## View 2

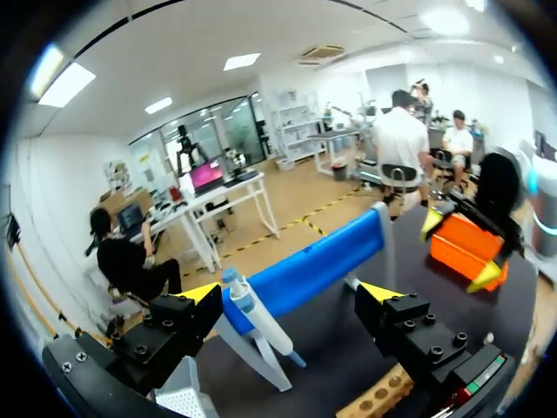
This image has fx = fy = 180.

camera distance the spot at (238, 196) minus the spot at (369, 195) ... 1.17 m
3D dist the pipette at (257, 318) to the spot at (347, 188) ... 2.72 m
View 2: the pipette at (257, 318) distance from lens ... 0.18 m
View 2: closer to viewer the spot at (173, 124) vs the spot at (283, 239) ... the spot at (283, 239)
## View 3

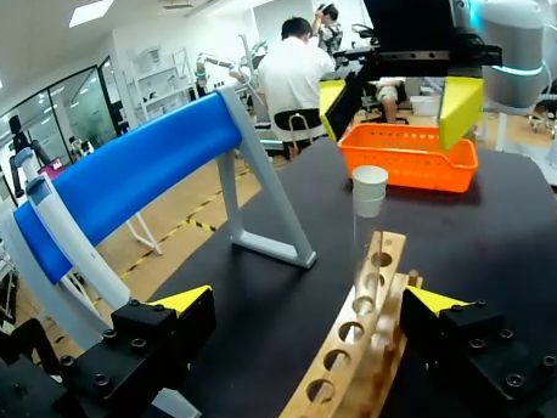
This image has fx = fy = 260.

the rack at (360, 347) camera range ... 0.18 m
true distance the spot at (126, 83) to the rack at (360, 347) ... 4.97 m
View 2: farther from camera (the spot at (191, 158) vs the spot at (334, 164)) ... the spot at (334, 164)
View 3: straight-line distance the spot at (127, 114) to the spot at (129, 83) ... 0.59 m
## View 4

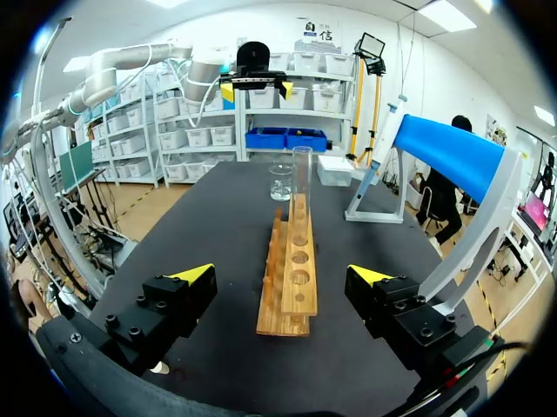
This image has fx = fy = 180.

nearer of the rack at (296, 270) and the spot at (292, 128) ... the rack at (296, 270)
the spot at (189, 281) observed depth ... 0.08 m
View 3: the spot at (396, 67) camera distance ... 0.16 m
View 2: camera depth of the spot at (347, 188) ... 2.67 m
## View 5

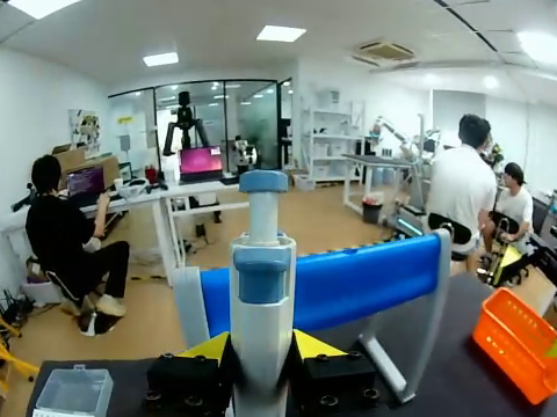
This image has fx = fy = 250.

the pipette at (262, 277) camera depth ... 0.08 m
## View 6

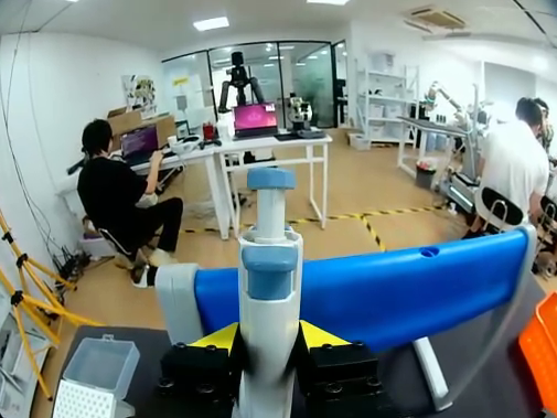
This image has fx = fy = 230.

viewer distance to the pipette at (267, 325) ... 0.08 m
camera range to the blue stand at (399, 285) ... 0.11 m
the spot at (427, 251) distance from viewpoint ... 0.12 m
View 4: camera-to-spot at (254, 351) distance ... 0.17 m
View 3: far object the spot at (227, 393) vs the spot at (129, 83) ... the spot at (129, 83)
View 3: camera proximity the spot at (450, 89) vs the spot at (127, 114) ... the spot at (450, 89)
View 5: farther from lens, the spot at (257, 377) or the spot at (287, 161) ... the spot at (287, 161)
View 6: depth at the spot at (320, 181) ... 2.71 m
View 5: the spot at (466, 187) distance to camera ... 1.14 m
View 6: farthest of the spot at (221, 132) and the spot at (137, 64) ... the spot at (137, 64)
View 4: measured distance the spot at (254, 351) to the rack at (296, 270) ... 0.12 m
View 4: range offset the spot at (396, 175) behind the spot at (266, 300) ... 2.11 m
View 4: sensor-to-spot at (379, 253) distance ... 0.32 m
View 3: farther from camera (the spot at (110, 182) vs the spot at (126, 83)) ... the spot at (126, 83)
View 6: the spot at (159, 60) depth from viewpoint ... 4.12 m
